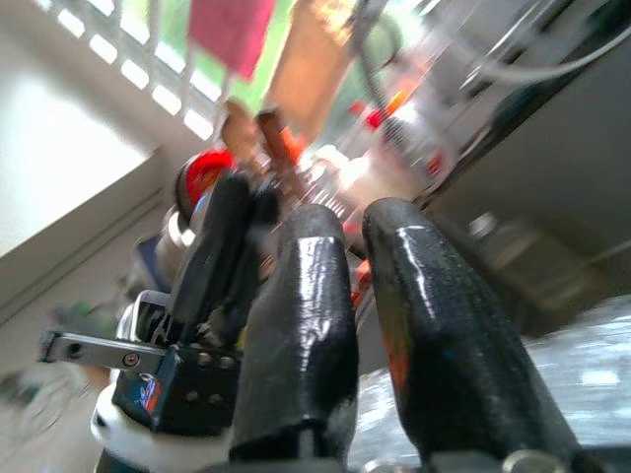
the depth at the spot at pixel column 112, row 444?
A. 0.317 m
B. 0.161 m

B

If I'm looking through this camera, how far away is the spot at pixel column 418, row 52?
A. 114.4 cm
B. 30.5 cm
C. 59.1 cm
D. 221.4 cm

C

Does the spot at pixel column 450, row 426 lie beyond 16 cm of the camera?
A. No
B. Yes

A

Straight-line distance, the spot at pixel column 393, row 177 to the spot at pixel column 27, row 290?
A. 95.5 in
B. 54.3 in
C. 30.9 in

C

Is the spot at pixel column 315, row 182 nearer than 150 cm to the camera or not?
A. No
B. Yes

B

